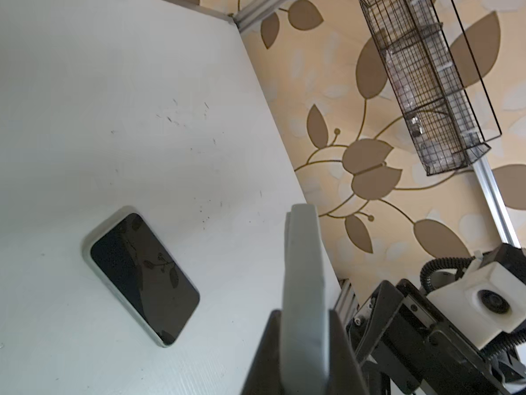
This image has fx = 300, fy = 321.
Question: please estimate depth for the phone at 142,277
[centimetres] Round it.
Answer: 35 centimetres.

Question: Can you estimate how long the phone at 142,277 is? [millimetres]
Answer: 148 millimetres.

